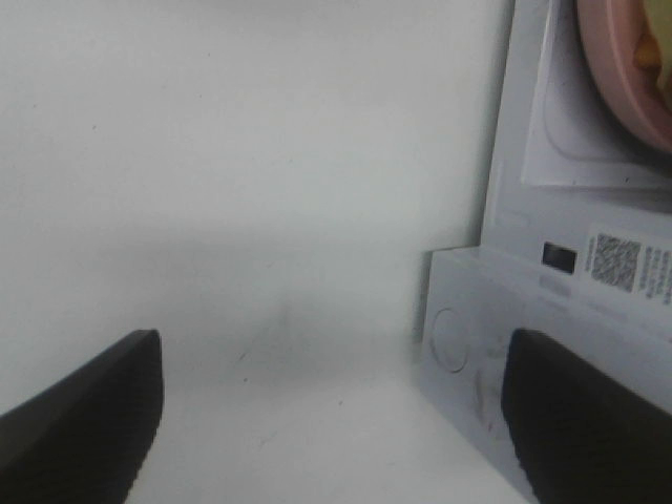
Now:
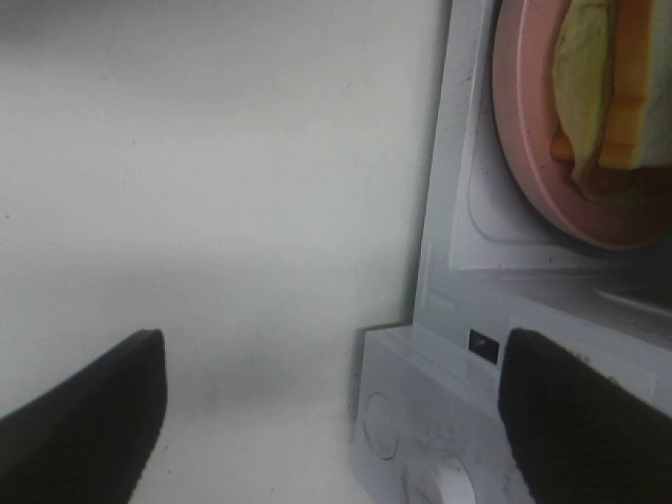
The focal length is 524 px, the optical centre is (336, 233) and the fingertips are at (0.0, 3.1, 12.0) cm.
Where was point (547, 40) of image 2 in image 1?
out of view
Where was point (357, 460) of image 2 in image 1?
[424, 377]
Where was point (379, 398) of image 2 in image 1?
[447, 314]
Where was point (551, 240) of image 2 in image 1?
[629, 159]
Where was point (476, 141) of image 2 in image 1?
[554, 48]
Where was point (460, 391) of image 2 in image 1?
[535, 296]
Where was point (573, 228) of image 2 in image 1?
[661, 138]
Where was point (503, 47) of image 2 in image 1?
out of view
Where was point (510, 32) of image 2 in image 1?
out of view
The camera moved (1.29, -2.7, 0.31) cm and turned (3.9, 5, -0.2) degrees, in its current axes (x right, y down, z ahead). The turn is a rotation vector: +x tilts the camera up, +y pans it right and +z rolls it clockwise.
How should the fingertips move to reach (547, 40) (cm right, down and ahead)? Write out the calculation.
In image 1: out of view, so can't triangulate
Estimated depth ≈ 29.3 cm
Right of the camera = (x - centre x) * depth / focal length = (547 - 336) * 29.3 / 524 = 11.8 cm
Down from the camera = (y - centre y) * depth / focal length = (40 - 233) * 29.3 / 524 = -10.8 cm
Offset = (right, down, depth) - fingertips = (11.8, -10.8, 29.3) - (0.0, 3.1, 12.0) = (11.8, -13.9, 17.3) cm
Is that point where the fingertips would close? no
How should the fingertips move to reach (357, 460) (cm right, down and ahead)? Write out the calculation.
In image 1: (424, 377)
Lens distortion: small
Corrected for the turn = (424, 377) rotated by (-3.9, -5, 0.2) degrees = (378, 415)
Disparity in y = 415 - 460 = -45 px
Pixels from centre = 415 - 233 = 182 px
Depth = (focal length * move down - pixels from centre * move ahead) / disparity = (524 * (-2.7) - 182 * 0.31) / (-45) = (-1414.8 - 56.42) / (-45) = -1471.22 / (-45) = 32.7 cm
Right of the camera = (x - centre x) * depth / focal length = (357 - 336) * 32.7 / 524 = 1.3 cm
Down from the camera = (y - centre y) * depth / focal length = (460 - 233) * 32.7 / 524 = 14.2 cm
Offset = (right, down, depth) - fingertips = (1.3, 14.2, 32.7) - (0.0, 3.1, 12.0) = (1.3, 11.1, 20.7) cm
Is that point where the fingertips would close? no
